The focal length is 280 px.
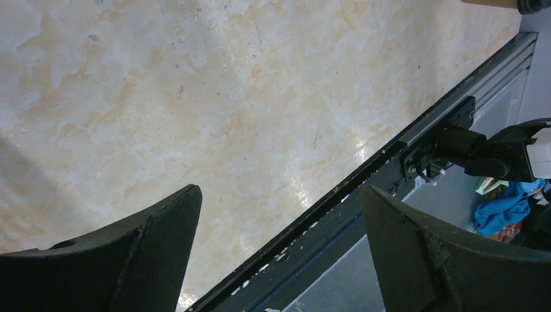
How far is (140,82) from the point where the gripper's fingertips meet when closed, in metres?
0.150

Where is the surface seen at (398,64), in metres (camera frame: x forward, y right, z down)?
(0.375, 0.159, -0.123)

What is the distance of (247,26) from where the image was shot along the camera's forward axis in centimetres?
24.5

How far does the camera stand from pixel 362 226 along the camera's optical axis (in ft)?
1.585

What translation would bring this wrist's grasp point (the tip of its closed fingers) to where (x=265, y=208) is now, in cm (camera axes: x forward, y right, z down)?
(19.9, -1.8, 4.5)

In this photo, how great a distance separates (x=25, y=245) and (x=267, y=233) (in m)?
0.239

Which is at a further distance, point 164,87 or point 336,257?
point 336,257

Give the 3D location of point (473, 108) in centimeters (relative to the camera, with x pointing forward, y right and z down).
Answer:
(52.8, 36.7, -9.1)

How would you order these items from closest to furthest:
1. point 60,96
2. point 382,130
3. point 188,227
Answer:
point 188,227
point 60,96
point 382,130

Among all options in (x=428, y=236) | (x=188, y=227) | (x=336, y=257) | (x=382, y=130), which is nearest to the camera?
(x=428, y=236)

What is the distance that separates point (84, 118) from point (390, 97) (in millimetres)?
359

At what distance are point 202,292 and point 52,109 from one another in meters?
0.262

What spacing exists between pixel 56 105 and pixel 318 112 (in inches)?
9.58

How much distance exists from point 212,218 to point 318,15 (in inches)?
9.41

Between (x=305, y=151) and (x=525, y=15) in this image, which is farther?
(x=525, y=15)

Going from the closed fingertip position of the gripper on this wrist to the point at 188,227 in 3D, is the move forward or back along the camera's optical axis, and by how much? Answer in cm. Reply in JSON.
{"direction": "back", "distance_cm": 2.0}

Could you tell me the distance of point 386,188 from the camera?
48.0 cm

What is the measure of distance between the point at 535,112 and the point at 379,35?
585 mm

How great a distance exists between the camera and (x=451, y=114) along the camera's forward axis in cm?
49.3

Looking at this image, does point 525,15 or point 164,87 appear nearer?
point 164,87

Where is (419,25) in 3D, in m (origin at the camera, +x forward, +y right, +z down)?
(0.366, 0.184, -0.173)

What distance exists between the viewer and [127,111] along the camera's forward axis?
0.723 feet

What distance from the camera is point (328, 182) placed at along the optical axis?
395 mm

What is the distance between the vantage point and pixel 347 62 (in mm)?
324

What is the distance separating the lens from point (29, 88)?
183 millimetres

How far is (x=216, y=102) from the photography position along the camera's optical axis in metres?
0.258

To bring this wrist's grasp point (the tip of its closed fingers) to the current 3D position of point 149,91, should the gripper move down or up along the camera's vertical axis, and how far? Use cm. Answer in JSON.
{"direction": "up", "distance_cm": 7.1}
